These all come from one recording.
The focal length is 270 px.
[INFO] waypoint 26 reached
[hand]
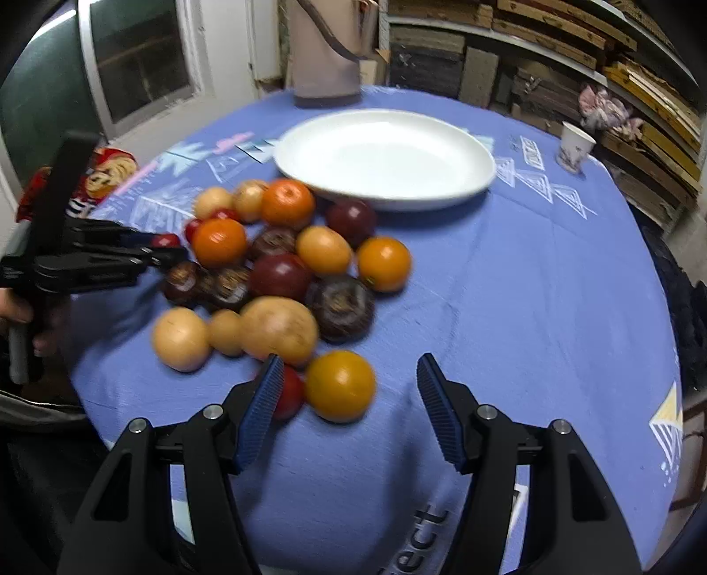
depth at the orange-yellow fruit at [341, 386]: 12 centimeters
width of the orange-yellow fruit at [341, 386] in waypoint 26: 4 centimeters
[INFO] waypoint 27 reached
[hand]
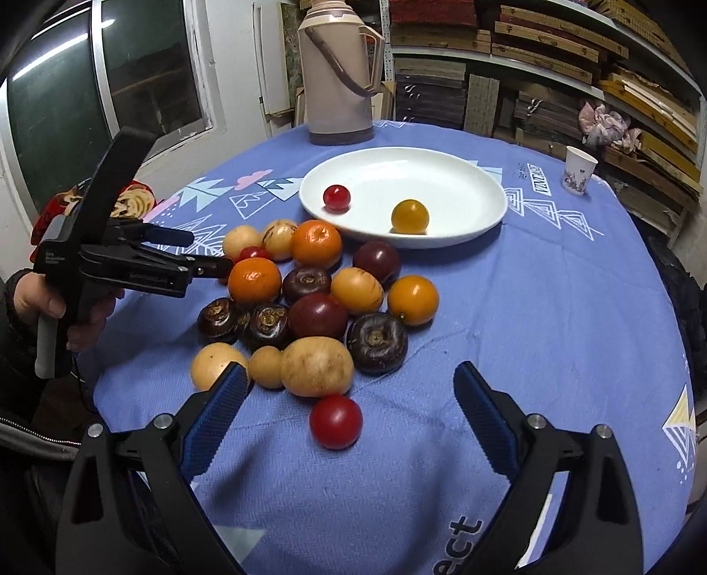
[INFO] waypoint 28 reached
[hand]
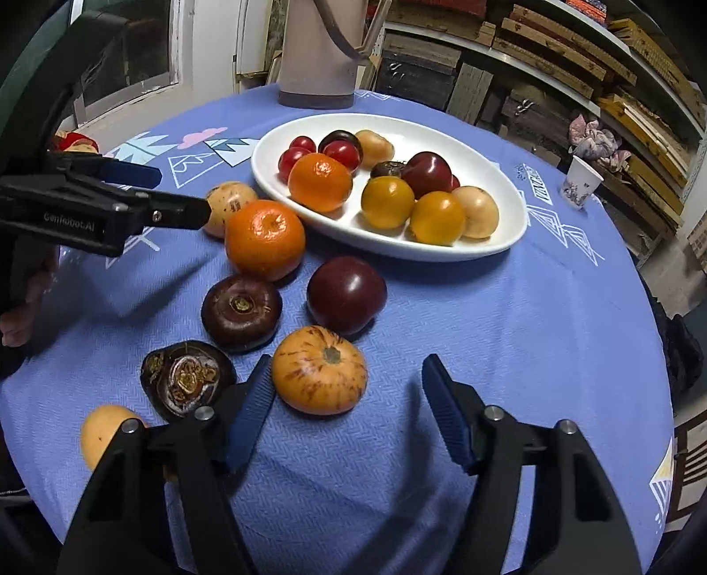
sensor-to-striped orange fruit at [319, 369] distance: 10 centimeters
